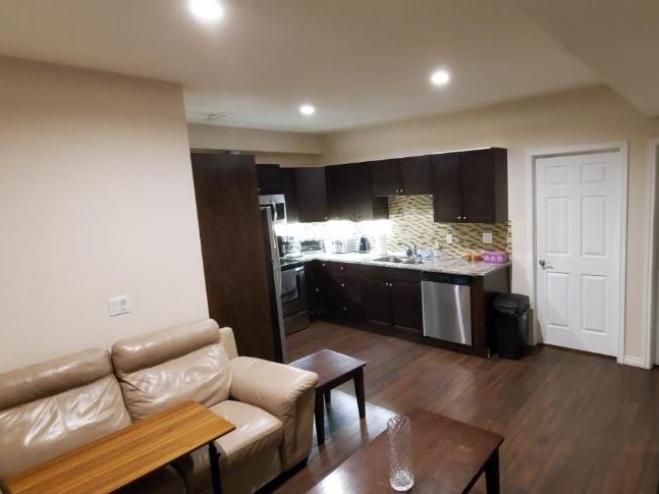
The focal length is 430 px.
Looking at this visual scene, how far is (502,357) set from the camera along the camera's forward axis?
3886mm

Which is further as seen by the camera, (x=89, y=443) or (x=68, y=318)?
(x=68, y=318)

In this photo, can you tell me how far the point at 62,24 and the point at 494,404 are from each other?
11.2 feet

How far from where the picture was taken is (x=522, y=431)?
2717mm

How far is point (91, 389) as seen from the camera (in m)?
2.57

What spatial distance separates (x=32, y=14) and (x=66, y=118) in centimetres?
81

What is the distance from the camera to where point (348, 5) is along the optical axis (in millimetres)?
1830

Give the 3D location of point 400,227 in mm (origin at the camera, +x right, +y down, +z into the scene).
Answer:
(925, -243, 5268)

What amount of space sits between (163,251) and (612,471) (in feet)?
10.3

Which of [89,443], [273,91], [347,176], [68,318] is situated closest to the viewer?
[89,443]

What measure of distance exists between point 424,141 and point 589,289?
2341 millimetres

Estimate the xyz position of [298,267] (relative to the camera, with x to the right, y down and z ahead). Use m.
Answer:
(-0.33, 0.25, 5.32)

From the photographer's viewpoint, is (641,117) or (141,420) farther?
(641,117)

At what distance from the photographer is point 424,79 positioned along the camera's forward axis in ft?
9.93

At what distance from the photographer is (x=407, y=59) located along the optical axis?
2563 mm

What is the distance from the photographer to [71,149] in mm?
2742

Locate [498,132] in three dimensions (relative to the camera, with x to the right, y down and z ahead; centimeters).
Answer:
(171, -115, 406)

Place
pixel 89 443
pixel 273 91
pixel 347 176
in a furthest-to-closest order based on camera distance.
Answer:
pixel 347 176
pixel 273 91
pixel 89 443

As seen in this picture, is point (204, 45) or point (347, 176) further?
point (347, 176)

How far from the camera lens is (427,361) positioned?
4.07m

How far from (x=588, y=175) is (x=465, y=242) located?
1442mm

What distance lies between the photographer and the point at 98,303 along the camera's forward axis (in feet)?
9.41

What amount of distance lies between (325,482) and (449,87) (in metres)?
2.82
